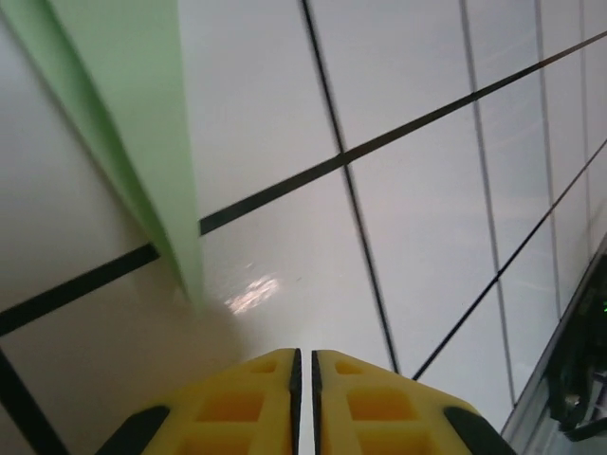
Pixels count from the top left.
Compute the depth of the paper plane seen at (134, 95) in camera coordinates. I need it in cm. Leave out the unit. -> 7.9
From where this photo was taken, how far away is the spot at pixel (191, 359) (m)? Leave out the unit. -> 0.092
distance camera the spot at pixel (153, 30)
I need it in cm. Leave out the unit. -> 8.1
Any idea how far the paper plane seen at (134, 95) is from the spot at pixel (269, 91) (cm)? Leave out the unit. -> 3.6
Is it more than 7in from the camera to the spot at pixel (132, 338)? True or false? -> false
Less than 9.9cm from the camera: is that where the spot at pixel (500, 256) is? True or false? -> false
